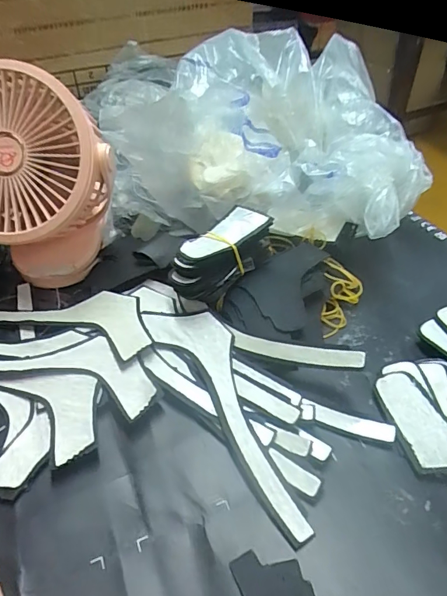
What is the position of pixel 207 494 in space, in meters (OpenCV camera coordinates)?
(-0.009, 0.113, 0.249)

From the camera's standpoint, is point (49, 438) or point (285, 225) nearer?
point (49, 438)

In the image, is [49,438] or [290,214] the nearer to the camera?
[49,438]

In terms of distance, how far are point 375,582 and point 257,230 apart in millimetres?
230

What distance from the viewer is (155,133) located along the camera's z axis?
40.0 centimetres

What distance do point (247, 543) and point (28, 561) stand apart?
11.4 centimetres

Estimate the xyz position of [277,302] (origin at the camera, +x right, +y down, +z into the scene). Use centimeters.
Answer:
(4.0, 0.3, 32.2)

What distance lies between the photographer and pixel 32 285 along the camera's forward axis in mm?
381

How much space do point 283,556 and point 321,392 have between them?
10.5 cm

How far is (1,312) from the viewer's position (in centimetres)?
36.0

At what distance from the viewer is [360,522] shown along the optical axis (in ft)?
0.768

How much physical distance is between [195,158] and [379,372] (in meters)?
0.219

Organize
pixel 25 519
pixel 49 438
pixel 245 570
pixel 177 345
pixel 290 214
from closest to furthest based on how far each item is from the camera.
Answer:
pixel 245 570
pixel 25 519
pixel 49 438
pixel 177 345
pixel 290 214

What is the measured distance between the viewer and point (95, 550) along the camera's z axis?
230 mm

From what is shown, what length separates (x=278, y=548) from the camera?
225 millimetres

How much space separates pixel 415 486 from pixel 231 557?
0.361ft

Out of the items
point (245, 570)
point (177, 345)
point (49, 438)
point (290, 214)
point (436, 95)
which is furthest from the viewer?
point (436, 95)

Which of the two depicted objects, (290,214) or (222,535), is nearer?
(222,535)

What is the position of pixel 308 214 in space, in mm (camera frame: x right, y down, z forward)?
(72, -70, 365)

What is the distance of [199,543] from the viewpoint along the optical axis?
9.14 inches

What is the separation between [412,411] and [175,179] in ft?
0.878

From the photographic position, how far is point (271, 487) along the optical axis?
0.245 m

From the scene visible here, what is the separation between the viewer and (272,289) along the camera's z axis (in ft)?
1.085
